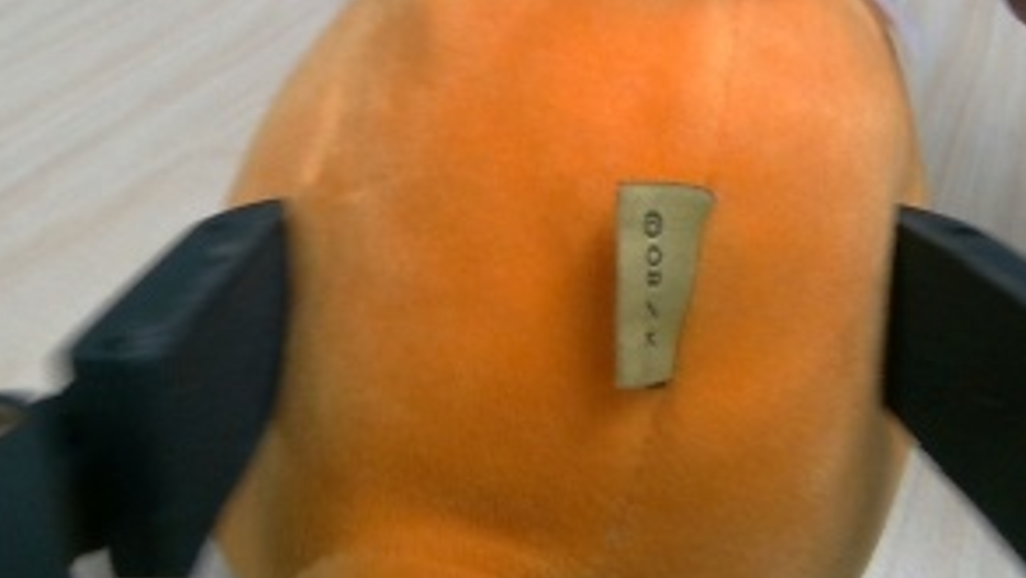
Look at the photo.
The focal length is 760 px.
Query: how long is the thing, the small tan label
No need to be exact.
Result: Approximately 2 centimetres.
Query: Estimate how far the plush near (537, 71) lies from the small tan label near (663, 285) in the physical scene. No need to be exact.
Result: It comes to 3 centimetres.
